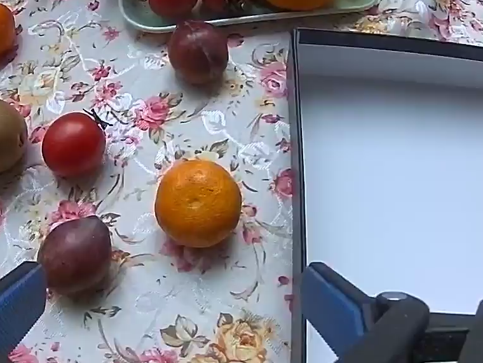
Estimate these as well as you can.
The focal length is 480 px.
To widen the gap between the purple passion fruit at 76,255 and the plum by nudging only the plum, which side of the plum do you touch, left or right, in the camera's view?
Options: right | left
left

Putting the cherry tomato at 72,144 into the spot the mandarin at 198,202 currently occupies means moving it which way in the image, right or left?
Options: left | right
right

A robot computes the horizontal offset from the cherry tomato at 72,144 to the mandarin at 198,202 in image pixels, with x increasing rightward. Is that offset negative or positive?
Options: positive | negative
positive

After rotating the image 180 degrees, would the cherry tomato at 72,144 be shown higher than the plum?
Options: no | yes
yes

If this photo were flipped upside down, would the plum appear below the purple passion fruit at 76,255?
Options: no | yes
yes

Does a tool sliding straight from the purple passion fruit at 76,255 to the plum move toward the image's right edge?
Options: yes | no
yes

